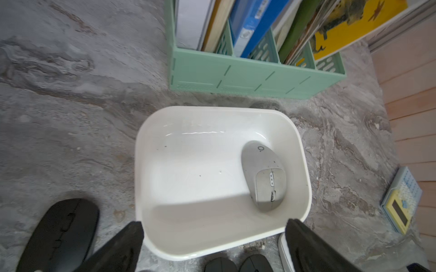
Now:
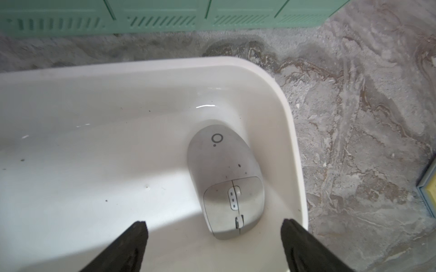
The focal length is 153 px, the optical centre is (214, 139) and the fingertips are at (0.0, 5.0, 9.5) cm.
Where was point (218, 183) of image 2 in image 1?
[264, 169]
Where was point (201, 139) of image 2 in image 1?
[252, 147]
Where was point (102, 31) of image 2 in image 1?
[207, 91]
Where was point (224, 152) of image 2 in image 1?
[265, 154]
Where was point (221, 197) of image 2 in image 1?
[265, 177]
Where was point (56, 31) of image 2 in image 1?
[189, 89]
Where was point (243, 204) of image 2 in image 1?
[276, 183]
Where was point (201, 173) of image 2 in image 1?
[254, 164]
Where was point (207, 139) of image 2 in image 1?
[255, 148]
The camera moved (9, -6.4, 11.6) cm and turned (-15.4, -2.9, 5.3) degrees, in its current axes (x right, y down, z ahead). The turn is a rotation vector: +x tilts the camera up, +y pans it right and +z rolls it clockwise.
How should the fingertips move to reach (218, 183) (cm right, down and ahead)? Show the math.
In image 1: (264, 169)
Lens distortion: small
Without the rotation = (264, 169) rotated by (15.4, 2.9, -5.3) degrees = (273, 123)
Parallax in y = 123 - 183 = -60 px
Pixels from centre = 123 - 139 = -16 px
Depth = (focal length · move down - pixels from centre · move ahead) / parallax = (153 · (-6.4) - (-16) · 11.6) / (-60) = (-979.2 - (-185.6)) / (-60) = -793.6 / (-60) = 13.2 cm
Right of the camera ≈ 0.4 cm
Down from the camera ≈ 3.6 cm
From the fingertips = (right, down, depth) - fingertips = (0.4, 3.6, 13.2) - (0.0, 5.0, 9.5) = (0.4, -1.4, 3.7) cm
Would closing now pinch that exact spot? no
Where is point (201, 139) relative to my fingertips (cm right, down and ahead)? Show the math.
In image 1: (252, 147)
Lens distortion: small
Without the rotation = (252, 147) rotated by (15.4, 2.9, -5.3) degrees = (260, 101)
Parallax in x = 260 - 201 = 59 px
Pixels from centre = 260 - 214 = 46 px
Depth = (focal length · move right - pixels from centre · move ahead) / parallax = (153 · 9 - 46 · 11.6) / 59 = (1377 - 533.6) / 59 = 843.4 / 59 = 14.3 cm
Right of the camera = (x - centre x) · depth / focal length = (201 - 214) · 14.3 / 153 = -1.2 cm
Down from the camera = (y - centre y) · depth / focal length = (139 - 139) · 14.3 / 153 = 0.0 cm
From the fingertips = (right, down, depth) - fingertips = (-1.2, 0.0, 14.3) - (0.0, 5.0, 9.5) = (-1.2, -5.0, 4.8) cm
Would closing now pinch that exact spot? no
